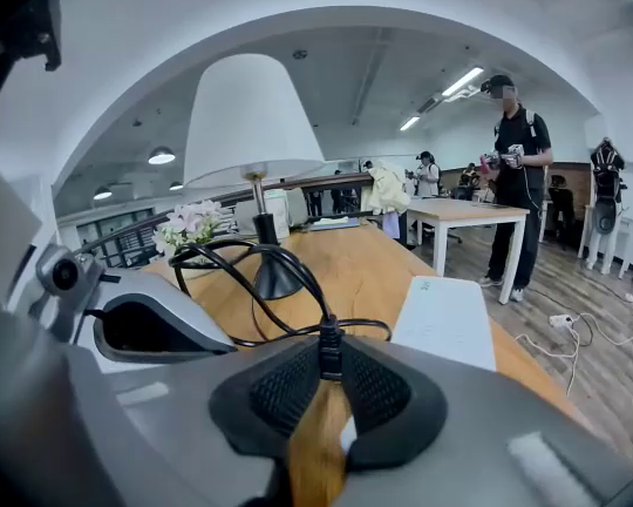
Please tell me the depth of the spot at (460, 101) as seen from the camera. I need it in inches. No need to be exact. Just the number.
99
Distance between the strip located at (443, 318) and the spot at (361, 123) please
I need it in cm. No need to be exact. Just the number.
566
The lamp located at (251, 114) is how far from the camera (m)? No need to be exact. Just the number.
0.16
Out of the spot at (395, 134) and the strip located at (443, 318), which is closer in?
strip located at (443, 318)
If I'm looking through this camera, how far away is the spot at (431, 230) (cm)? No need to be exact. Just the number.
240
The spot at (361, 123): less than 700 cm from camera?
yes
